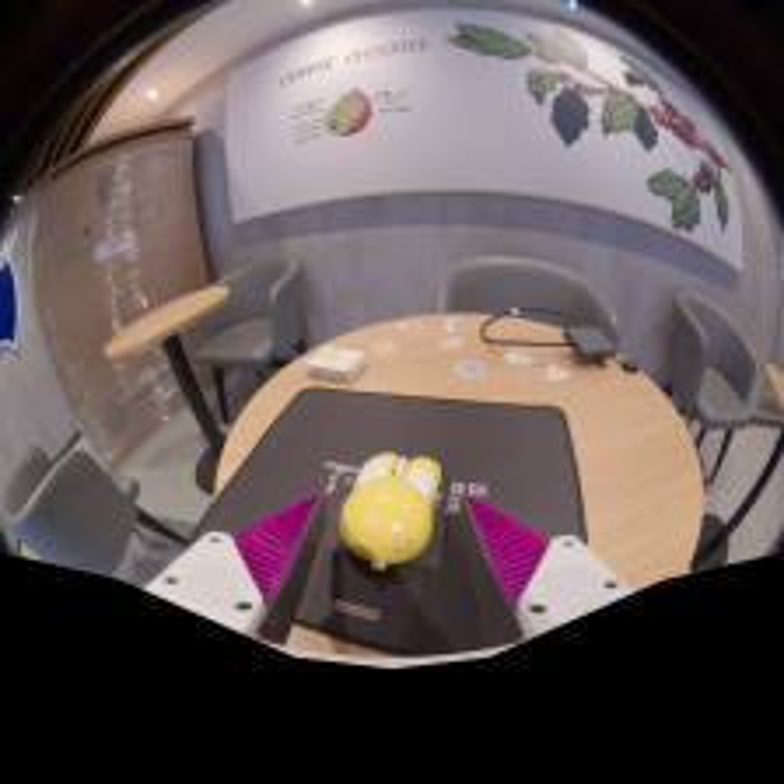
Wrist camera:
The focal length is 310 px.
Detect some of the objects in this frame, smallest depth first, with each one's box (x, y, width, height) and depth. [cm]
- yellow toy: [340, 452, 101, 118]; 16.3 cm
- small wooden table: [217, 315, 487, 339]; 20.0 cm
- black mat: [196, 388, 388, 151]; 24.3 cm
- black power adapter: [564, 326, 52, 38]; 35.3 cm
- small white card: [546, 364, 24, 18]; 35.6 cm
- small white card: [458, 360, 25, 18]; 37.6 cm
- small white card: [504, 350, 32, 18]; 39.1 cm
- small white card: [371, 340, 25, 17]; 43.8 cm
- small wooden table: [105, 287, 126, 207]; 69.3 cm
- gray chair: [438, 256, 182, 90]; 102.2 cm
- gray chair: [192, 259, 116, 165]; 152.9 cm

